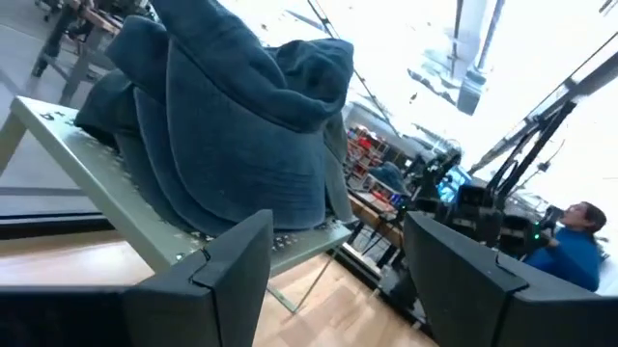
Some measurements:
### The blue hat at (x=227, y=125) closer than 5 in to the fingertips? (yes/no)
No

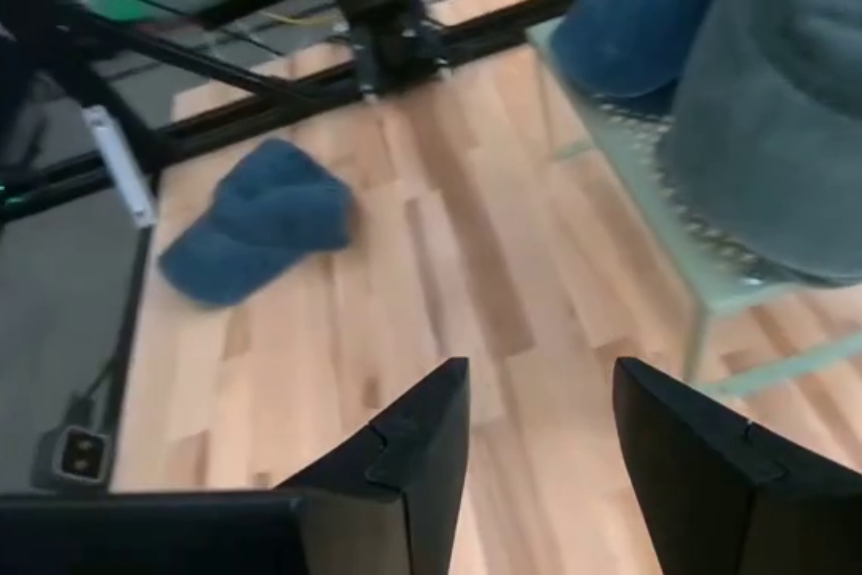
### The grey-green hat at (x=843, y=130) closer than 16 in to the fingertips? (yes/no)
Yes

